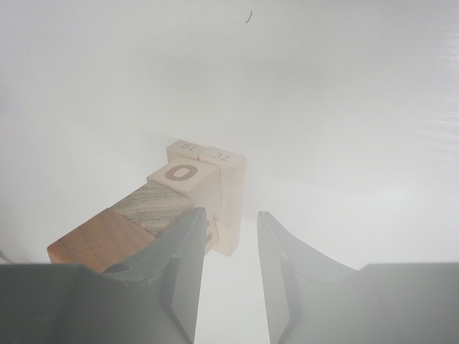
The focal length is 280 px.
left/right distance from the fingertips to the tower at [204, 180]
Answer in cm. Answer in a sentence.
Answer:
It comes to 1.3 cm to the left.
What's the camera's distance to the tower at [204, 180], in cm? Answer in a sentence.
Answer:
The depth is 15.3 cm.
